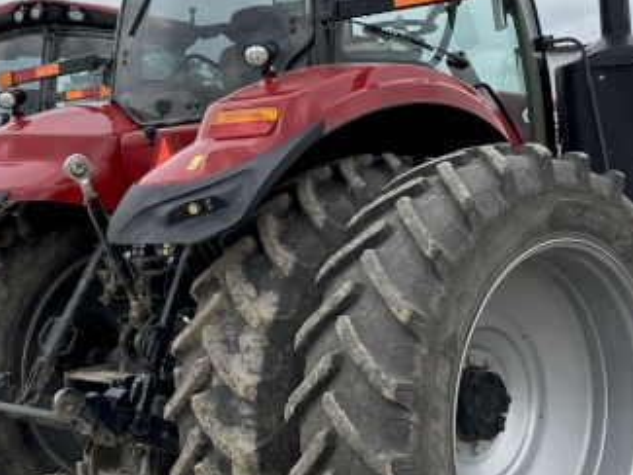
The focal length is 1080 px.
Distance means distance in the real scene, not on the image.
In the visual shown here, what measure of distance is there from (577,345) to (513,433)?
33cm

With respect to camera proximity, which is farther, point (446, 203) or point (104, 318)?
point (104, 318)

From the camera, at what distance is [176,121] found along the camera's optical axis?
12.4 feet

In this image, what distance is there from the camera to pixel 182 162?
2728 millimetres

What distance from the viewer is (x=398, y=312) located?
2.39m

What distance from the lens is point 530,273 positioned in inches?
122

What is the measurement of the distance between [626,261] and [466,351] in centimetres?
63

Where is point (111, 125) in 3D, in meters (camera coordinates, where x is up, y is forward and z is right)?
(0.39, 3.79, -0.71)

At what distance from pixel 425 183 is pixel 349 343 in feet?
1.57

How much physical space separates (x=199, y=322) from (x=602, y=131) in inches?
80.5

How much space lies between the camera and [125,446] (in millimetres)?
3035

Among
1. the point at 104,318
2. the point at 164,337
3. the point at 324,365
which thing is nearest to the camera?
the point at 324,365

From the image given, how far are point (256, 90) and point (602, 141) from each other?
1676 mm

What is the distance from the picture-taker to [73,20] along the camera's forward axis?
8.23 m

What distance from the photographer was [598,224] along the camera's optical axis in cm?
292

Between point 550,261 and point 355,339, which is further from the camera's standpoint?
point 550,261

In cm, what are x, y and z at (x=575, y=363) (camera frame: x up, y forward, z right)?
(-37, 317, 77)

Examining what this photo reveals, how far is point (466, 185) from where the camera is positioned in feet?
8.51

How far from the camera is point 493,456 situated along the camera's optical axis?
10.0ft

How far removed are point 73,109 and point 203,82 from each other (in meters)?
0.51

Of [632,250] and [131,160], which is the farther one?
[131,160]

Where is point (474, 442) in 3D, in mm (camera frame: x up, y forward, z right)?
(-541, 2847, 418)

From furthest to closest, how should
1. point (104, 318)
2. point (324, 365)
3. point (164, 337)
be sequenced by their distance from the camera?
point (104, 318) > point (164, 337) > point (324, 365)
